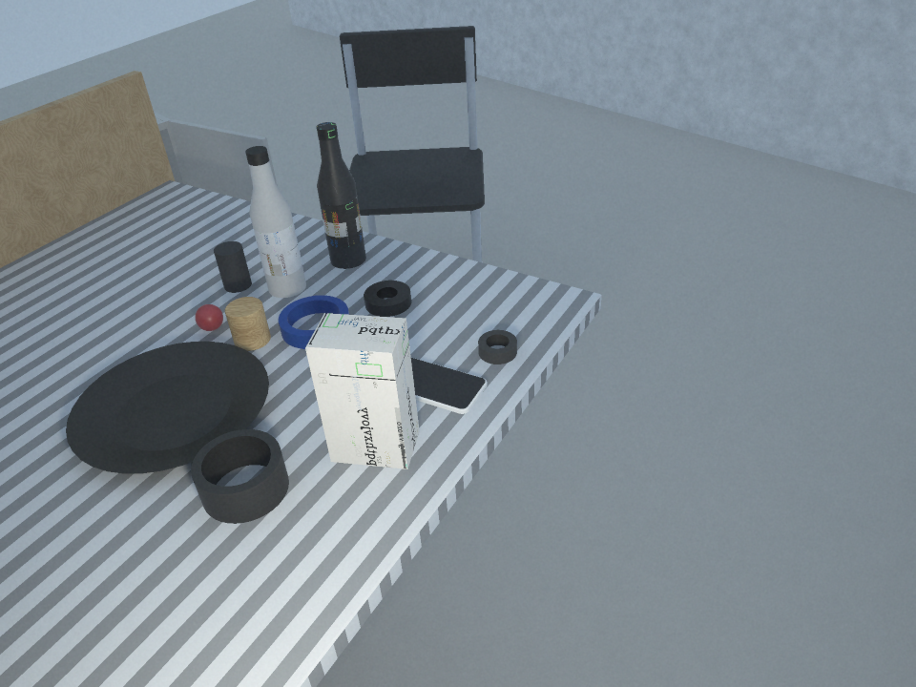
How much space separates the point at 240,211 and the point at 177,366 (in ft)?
1.565

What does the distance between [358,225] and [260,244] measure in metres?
0.163

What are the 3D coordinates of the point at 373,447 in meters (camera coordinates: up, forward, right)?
(-0.120, 0.856, -0.097)

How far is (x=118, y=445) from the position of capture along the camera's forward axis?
36.14 inches

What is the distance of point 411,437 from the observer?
0.877 metres

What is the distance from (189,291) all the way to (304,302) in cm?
22.1

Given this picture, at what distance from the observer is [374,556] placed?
2.541 feet

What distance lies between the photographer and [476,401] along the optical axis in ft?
3.137

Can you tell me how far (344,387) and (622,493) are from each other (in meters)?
1.265

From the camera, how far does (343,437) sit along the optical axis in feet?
2.802

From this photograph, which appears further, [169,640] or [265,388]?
[265,388]

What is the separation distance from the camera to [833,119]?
3171 millimetres

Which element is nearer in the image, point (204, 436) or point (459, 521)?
point (204, 436)

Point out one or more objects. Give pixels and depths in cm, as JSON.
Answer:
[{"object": "ball", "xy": [209, 317], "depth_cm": 108.4}, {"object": "plate", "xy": [166, 406], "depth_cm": 97.3}]

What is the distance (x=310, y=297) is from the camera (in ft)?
3.690

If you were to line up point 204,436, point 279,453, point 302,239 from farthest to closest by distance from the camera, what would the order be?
point 302,239 > point 204,436 > point 279,453

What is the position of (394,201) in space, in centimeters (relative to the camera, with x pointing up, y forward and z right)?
(42.6, 224.8, -19.1)

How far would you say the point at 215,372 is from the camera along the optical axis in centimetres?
102.1
